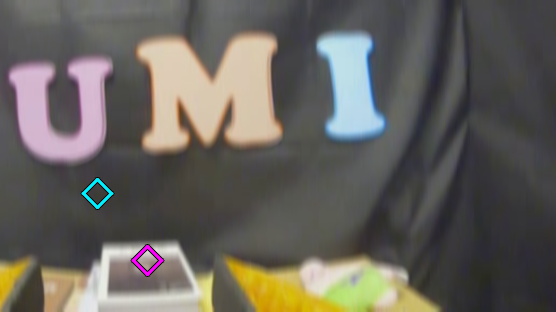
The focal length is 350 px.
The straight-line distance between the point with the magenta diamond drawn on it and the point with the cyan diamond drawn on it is 346 mm.
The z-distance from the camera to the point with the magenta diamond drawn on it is 614 mm.
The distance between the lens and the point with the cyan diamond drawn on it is 841 mm.
